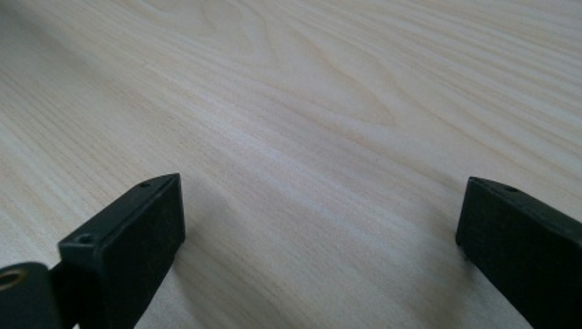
Operator: Along the camera's viewing axis, how much farther is the spot at pixel column 28, row 39 than the spot at pixel column 201, row 173 in m?
Robot: 0.034
Operator: depth of the spot at pixel column 154, row 193
[m]
Robot: 0.072
Operator: How far off is the spot at pixel column 545, row 210 from the spot at pixel column 28, row 39 in m?
Robot: 0.212
